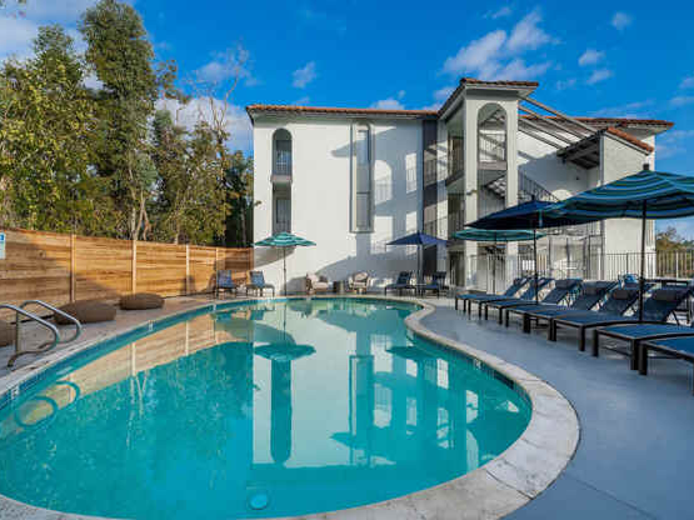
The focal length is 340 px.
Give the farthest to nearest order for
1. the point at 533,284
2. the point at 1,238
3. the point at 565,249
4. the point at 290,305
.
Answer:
the point at 565,249 → the point at 290,305 → the point at 533,284 → the point at 1,238

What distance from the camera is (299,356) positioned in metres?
5.65

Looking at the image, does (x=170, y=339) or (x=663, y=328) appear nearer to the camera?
(x=663, y=328)

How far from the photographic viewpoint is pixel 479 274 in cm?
1270

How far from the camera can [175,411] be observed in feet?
11.8

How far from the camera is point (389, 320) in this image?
888 cm

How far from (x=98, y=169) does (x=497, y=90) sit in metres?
17.1

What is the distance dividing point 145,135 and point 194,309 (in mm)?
10411

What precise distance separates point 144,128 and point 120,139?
1.11 meters

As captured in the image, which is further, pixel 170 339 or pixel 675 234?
pixel 675 234

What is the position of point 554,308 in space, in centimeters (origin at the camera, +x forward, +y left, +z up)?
(605, -376, -87)

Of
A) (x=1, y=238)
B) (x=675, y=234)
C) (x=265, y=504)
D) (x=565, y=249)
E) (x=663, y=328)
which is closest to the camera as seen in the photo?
(x=265, y=504)

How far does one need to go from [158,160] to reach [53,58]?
6.68m

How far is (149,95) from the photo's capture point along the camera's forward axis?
16217 mm

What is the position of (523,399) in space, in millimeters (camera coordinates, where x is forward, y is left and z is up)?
(3308, -1743, -1374)

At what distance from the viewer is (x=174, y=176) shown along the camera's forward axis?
1705 centimetres

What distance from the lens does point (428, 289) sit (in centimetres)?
1337

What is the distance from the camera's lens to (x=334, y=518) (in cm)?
162

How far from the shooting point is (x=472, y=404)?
3625 millimetres

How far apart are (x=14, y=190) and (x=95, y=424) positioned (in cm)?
981

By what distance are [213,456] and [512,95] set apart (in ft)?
50.1

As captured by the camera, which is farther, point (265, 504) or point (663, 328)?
point (663, 328)

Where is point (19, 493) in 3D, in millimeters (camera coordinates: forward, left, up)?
(2298, 2171, -1547)
